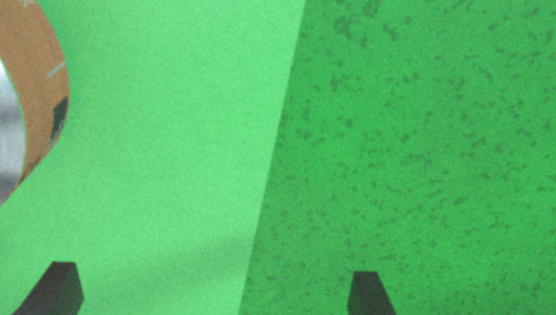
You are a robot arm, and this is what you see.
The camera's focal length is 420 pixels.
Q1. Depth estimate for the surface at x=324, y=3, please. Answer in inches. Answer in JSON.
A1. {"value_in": 4.6}

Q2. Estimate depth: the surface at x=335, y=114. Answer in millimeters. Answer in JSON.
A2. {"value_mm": 135}

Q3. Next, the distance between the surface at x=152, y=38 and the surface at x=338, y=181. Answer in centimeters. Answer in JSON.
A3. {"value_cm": 7.7}

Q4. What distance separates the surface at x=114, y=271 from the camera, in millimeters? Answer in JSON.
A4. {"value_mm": 172}

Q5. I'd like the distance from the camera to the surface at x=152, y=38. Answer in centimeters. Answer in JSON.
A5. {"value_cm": 12.0}

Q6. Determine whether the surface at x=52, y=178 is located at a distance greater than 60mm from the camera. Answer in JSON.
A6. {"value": true}

